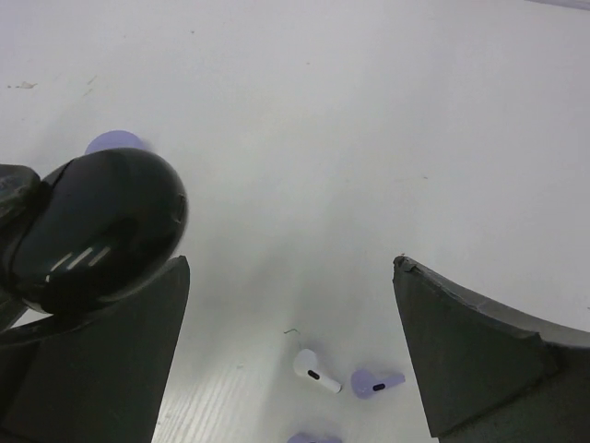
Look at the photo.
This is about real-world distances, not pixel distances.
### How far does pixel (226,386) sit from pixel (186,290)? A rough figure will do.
approx. 11 centimetres

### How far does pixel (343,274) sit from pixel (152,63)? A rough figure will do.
approx. 28 centimetres

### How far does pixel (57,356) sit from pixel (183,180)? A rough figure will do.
approx. 24 centimetres

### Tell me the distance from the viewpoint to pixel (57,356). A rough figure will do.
approx. 7 centimetres

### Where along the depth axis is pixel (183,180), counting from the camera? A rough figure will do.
approx. 29 centimetres

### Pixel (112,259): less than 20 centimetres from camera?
yep

